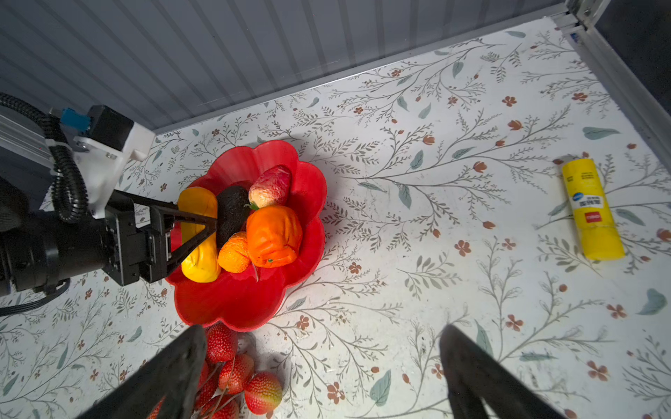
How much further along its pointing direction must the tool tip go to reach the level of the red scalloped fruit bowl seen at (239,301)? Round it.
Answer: 16 centimetres in the pointing direction.
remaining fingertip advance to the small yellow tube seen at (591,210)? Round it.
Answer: 14 centimetres forward.
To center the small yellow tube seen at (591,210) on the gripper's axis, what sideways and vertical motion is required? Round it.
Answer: The in-plane displacement from the gripper axis to the small yellow tube seen at (591,210) amounts to 27 centimetres to the right and 2 centimetres down.
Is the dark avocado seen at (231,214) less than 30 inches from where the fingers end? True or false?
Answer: True.
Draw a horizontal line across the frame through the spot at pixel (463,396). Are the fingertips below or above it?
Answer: In the frame, the fingertips are above the spot at pixel (463,396).
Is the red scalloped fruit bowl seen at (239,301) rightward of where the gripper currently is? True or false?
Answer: False.
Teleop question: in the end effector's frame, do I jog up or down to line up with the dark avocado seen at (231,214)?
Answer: To aim directly at the dark avocado seen at (231,214), the end effector must shift, in its own frame, down.
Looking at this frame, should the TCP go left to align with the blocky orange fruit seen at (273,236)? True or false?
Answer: True.
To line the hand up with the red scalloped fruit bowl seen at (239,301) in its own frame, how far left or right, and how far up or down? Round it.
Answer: Go 11 centimetres to the left and 16 centimetres down.
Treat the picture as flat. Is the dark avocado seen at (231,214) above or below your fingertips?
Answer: The dark avocado seen at (231,214) appears above the fingertips in the picture.
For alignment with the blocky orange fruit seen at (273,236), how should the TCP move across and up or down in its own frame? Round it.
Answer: In the end effector's frame, pointing the fingers straight at the blocky orange fruit seen at (273,236) calls for a shift of 6 centimetres to the left and 7 centimetres down.
